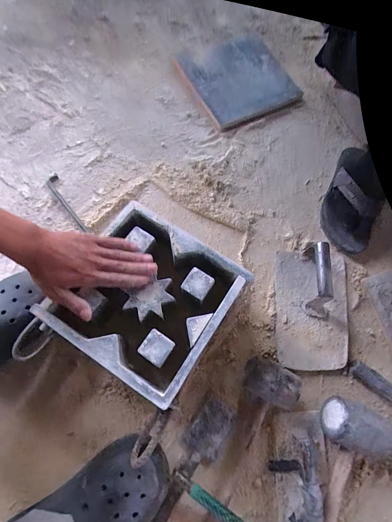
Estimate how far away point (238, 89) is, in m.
0.722
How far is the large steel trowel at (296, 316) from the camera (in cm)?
52.0
